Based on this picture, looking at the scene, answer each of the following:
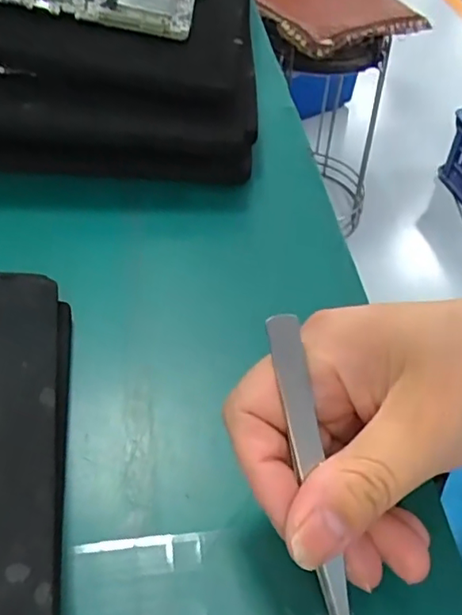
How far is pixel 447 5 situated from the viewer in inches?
83.52

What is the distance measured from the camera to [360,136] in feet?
5.804

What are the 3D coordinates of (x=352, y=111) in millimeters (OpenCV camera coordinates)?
(355, -571, 1744)

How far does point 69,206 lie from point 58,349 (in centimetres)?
11.9

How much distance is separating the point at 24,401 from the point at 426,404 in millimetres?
141

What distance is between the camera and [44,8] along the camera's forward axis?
1.101 ft

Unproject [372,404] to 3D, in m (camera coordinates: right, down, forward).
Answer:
(0.045, 0.031, 0.187)

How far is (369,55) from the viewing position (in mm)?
1115

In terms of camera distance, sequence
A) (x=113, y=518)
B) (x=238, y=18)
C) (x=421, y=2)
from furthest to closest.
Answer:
(x=421, y=2), (x=238, y=18), (x=113, y=518)

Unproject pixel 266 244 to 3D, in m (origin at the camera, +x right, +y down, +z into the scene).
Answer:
(0.020, -0.035, 0.333)

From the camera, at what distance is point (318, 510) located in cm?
16.5

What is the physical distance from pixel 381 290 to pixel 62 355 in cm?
137.2

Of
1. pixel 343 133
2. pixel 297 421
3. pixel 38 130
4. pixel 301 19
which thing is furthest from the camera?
pixel 343 133

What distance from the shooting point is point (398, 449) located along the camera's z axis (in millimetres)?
170

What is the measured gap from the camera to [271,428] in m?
0.181

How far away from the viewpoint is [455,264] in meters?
1.476

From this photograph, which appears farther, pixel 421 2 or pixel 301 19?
pixel 421 2

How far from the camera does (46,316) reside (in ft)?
0.809

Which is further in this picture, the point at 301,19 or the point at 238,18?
the point at 301,19

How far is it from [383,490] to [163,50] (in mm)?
277

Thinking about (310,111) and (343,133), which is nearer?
(310,111)

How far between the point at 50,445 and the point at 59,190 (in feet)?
0.592

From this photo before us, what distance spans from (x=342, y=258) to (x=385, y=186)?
1.693m
